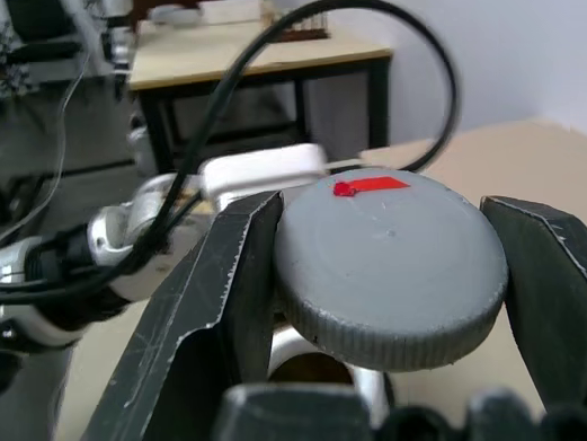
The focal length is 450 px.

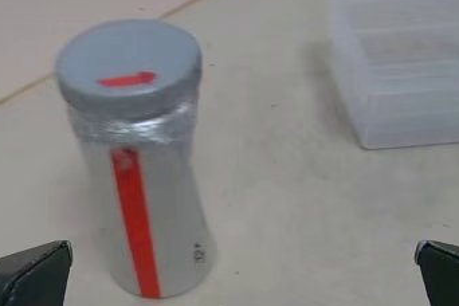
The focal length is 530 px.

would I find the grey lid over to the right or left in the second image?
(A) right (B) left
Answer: (B)
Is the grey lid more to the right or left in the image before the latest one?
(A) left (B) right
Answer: (B)
